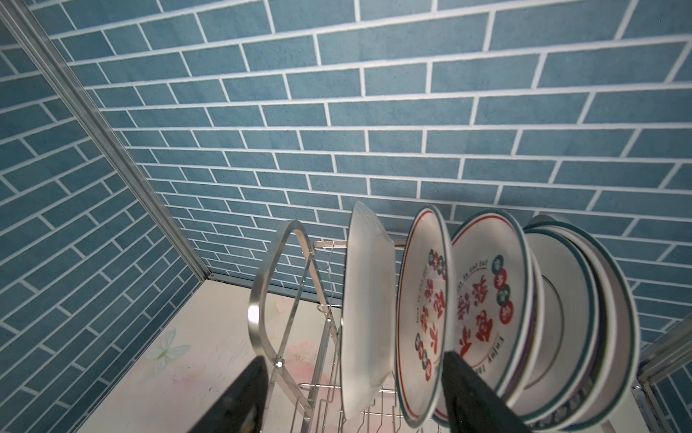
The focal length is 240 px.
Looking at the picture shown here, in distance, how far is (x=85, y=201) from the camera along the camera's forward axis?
551 millimetres

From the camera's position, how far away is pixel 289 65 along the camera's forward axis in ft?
1.20

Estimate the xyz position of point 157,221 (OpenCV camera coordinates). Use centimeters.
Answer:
(-54.9, -0.9, 69.2)

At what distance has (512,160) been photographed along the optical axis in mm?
359

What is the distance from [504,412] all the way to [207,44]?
513mm

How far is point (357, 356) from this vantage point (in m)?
0.19

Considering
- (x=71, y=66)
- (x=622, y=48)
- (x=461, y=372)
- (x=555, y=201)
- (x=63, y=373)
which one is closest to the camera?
(x=461, y=372)

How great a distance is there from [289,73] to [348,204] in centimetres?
23.5

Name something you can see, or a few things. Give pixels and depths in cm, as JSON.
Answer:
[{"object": "dish rack", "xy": [262, 300], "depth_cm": 25.2}, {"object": "outermost plate", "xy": [368, 311], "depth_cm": 19.9}]

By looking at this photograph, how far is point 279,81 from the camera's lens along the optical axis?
1.262ft

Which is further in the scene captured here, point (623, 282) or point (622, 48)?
point (622, 48)

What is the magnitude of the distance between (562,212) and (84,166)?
0.94 metres

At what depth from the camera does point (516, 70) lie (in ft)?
0.97

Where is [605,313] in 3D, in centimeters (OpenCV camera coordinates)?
(18.3, 5.9, 17.3)

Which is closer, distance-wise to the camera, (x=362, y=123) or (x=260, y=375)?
(x=260, y=375)

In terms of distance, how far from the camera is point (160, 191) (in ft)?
2.12

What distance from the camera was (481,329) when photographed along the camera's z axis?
222 millimetres

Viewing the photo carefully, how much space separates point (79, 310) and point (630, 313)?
92.0 centimetres
